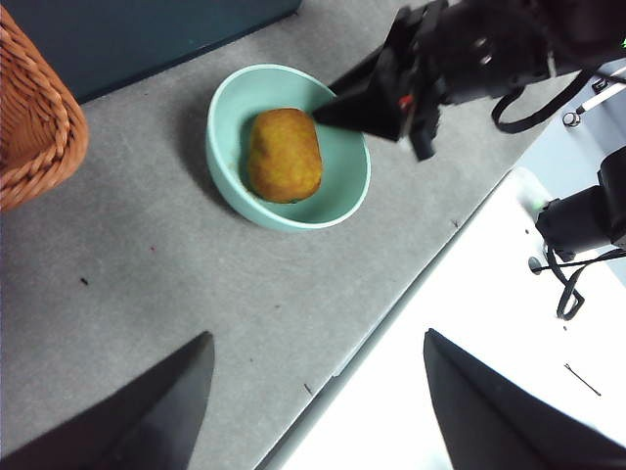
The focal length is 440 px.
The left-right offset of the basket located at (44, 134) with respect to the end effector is 0.140 m left.
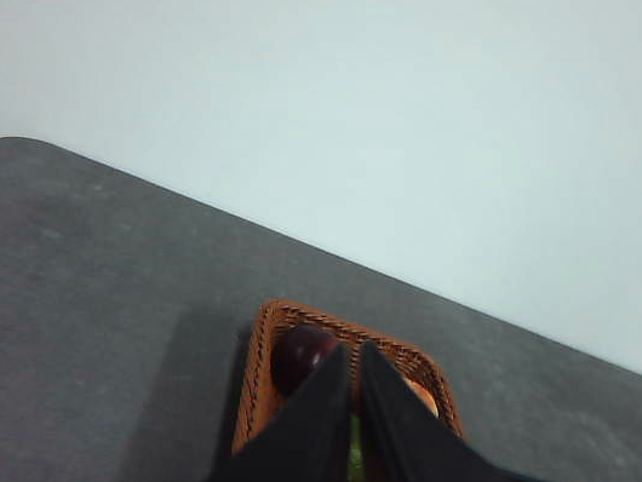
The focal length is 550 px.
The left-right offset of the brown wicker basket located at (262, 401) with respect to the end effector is 0.069 m left.
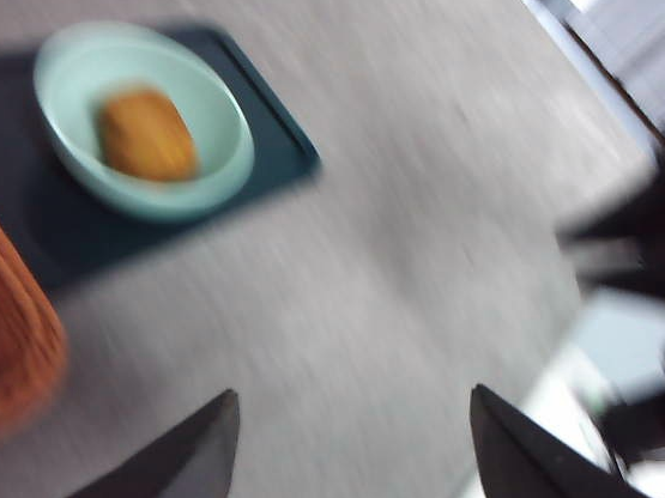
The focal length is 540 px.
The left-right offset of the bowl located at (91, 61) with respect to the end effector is 0.173 m left.
